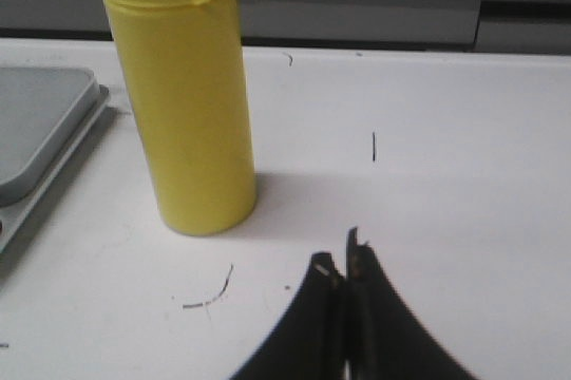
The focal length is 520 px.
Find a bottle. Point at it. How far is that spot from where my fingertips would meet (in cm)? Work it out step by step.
Where the fingertips would meet: pixel (347, 290), depth ≈ 11.7 cm
Bottle: pixel (185, 81), depth ≈ 25.9 cm
Ahead = object depth − fingertip depth = 25.9 − 11.7 = 14.2 cm
Right of the fingertips ≈ -7.7 cm
Down from the fingertips ≈ -6.5 cm
Total distance = √(ahead² + right² + down²) = √(14.2² + (-7.7)² + (-6.5)²) = 17.4 cm
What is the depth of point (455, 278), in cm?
29.8
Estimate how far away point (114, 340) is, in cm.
26.3
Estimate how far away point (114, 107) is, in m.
0.439
